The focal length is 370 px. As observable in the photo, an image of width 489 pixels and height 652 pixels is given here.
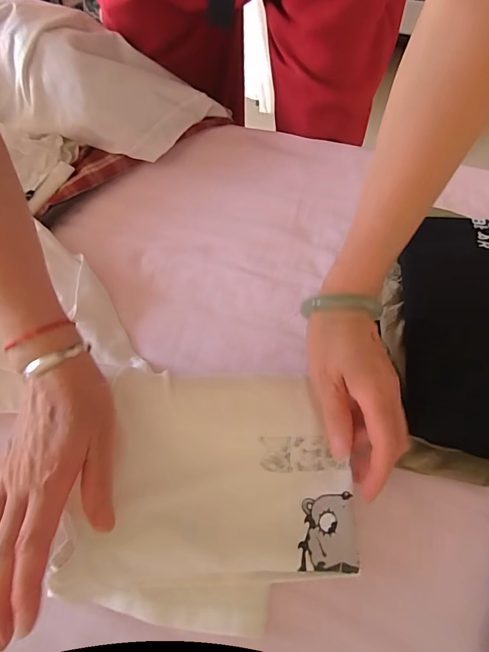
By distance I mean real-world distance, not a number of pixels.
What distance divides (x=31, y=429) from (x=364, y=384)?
23.4 cm

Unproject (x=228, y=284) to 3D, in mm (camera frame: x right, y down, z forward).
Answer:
(-19, -47, 416)

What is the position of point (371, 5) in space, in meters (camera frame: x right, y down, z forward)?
(0.144, -0.362, 0.416)

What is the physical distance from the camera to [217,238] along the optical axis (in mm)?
452

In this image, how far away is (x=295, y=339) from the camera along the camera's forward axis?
1.258 ft

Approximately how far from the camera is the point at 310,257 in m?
0.432

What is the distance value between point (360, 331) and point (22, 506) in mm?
258

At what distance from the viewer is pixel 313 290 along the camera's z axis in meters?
0.411

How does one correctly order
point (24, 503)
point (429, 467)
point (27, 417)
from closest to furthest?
point (24, 503) < point (27, 417) < point (429, 467)

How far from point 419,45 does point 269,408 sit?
29.0cm

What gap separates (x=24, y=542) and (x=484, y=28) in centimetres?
41.2

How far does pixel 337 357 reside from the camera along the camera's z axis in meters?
0.277

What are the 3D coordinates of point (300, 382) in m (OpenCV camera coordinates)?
(0.050, 0.051, 0.330)

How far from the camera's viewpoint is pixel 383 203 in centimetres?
27.1

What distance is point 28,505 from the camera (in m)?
0.232

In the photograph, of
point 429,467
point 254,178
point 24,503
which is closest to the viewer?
point 24,503

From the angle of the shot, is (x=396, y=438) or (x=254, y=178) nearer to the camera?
(x=396, y=438)

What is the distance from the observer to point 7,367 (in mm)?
356

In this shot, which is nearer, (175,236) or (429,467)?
(429,467)

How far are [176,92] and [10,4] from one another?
19.9 cm

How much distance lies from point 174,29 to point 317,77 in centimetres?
21.4

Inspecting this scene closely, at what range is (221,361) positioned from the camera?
37.9 centimetres

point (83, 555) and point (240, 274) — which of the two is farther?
point (240, 274)
